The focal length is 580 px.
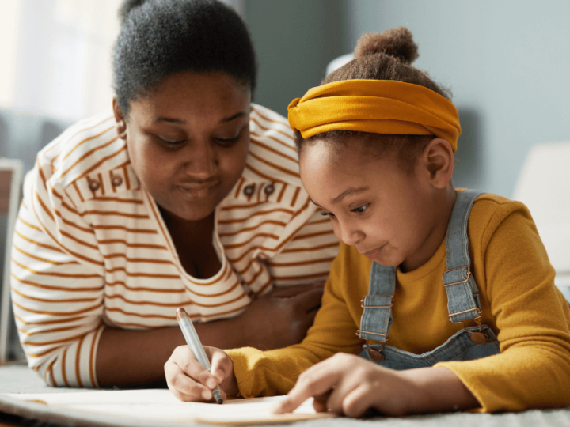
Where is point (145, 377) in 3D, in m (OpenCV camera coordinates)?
(-0.22, 0.26, 0.93)

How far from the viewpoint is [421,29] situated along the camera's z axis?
9.46ft

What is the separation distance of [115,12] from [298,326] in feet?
6.42

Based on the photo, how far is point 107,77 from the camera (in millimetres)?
2404

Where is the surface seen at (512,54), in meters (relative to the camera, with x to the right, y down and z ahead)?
(1.02, -0.71, 2.59)

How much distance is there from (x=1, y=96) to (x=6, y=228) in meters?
0.47

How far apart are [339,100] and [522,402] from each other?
381mm

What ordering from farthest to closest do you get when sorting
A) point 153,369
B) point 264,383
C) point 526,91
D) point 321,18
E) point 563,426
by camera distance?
point 321,18 → point 526,91 → point 153,369 → point 264,383 → point 563,426

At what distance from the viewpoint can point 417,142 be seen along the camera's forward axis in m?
0.71

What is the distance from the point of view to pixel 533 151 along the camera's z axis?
7.68ft

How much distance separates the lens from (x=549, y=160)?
225 centimetres

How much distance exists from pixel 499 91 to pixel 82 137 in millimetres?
2154

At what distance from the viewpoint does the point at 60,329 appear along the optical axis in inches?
37.3

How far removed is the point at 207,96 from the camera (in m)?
0.81

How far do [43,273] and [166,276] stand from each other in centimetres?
19

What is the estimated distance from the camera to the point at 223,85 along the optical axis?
2.73 feet

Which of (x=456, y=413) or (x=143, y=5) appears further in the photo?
(x=143, y=5)

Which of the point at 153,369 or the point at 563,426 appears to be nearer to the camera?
the point at 563,426

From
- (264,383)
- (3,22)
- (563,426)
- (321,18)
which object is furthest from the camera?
(321,18)

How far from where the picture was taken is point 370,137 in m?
0.68

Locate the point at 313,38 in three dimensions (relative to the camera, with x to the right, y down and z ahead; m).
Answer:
(0.15, -0.96, 3.18)

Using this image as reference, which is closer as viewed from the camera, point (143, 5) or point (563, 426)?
point (563, 426)

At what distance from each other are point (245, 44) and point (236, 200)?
26 cm
